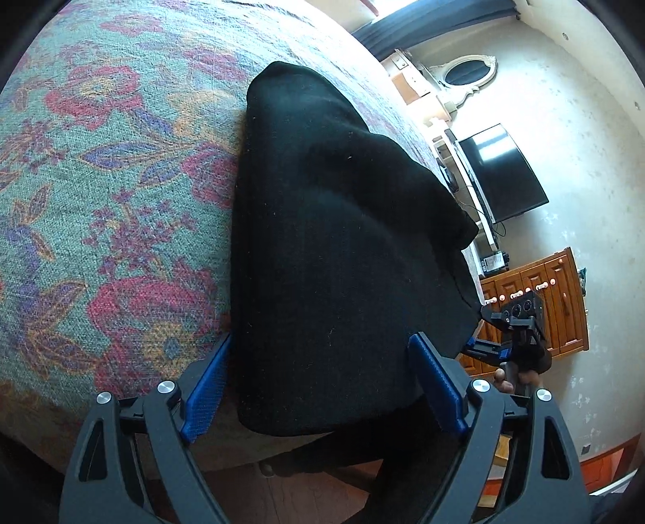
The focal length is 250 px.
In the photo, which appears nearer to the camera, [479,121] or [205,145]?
[205,145]

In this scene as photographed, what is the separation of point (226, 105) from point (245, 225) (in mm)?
116

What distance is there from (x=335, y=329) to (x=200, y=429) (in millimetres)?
69

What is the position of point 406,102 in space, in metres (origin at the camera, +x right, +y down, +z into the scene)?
(0.856, -1.692, 2.011)

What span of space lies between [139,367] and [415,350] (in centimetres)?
12.7

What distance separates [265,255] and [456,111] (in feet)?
9.755

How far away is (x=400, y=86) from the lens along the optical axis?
2.075m

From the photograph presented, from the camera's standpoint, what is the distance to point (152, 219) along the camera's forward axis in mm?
91

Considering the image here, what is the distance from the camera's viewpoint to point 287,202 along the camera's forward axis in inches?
4.26

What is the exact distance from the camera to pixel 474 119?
6.104ft

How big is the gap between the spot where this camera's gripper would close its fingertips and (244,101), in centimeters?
18.7

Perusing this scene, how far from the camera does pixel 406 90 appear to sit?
2.006 metres

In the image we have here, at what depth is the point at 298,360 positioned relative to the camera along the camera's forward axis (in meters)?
0.093

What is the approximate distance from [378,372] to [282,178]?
0.104 metres

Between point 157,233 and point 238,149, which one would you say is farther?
point 238,149

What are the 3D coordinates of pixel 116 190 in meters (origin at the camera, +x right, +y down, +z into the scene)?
(-0.093, -0.035, 0.078)

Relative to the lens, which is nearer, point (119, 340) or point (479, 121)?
point (119, 340)

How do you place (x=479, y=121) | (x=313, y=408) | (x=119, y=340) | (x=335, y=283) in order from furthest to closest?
(x=479, y=121) > (x=335, y=283) > (x=313, y=408) > (x=119, y=340)

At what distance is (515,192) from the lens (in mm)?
1400

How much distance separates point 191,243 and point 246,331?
0.049 m

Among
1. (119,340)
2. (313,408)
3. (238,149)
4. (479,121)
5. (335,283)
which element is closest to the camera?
(119,340)

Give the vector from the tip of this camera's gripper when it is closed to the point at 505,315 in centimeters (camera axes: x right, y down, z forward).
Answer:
(19.9, 1.8, 7.9)

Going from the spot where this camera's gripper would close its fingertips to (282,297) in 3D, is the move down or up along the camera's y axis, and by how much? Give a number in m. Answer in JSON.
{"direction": "up", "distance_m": 0.023}

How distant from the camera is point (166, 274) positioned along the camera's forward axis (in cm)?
9.0

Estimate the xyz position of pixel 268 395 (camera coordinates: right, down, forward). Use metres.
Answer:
(-0.021, 0.050, 0.086)

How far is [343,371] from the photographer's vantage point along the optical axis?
101 mm

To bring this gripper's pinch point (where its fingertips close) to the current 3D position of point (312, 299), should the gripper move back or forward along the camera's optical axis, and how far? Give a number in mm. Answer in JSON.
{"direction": "back", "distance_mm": 28}
